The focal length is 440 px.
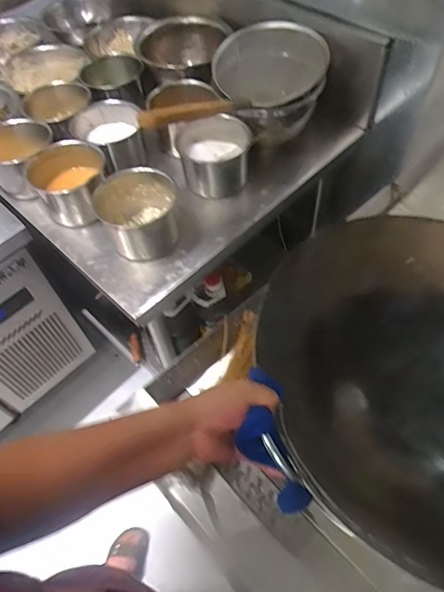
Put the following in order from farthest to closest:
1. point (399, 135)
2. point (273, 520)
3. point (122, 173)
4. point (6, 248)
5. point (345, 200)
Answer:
point (345, 200), point (399, 135), point (6, 248), point (122, 173), point (273, 520)

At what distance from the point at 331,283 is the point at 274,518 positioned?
380 mm

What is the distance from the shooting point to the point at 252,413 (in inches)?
17.16

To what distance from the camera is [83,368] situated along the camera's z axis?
67.41 inches

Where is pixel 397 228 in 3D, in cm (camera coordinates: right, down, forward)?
(27.8, -10.6, 68.9)

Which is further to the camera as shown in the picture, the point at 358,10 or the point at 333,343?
the point at 358,10

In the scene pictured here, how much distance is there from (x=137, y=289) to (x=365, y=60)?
90.4 centimetres

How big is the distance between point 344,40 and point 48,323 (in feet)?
3.794

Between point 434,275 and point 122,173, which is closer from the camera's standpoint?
point 434,275

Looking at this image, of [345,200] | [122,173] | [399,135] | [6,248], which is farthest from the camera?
[345,200]

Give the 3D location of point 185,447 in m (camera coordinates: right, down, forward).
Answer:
(-0.036, 0.151, 0.435)

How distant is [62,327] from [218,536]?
92.9 centimetres

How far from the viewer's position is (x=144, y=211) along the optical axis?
3.378 ft

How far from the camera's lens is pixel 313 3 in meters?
1.191

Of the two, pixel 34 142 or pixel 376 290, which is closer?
pixel 376 290

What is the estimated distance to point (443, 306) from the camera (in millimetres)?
711

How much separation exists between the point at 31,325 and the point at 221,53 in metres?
0.913

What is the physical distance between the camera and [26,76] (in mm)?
1418

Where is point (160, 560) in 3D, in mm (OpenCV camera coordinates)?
(-187, 804, 1324)

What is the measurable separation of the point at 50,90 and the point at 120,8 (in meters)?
0.679

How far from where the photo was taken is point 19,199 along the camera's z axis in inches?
46.18

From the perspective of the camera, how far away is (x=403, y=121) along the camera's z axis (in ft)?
4.183

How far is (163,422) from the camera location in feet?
1.413
